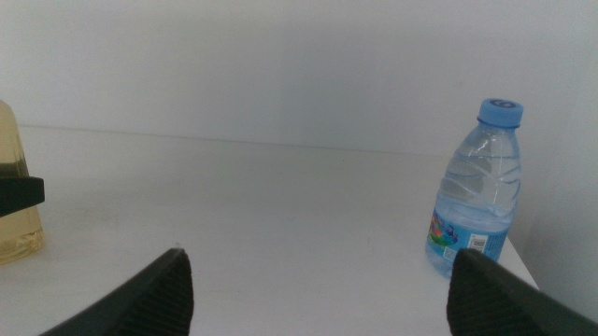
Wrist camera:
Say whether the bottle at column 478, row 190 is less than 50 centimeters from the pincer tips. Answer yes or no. yes
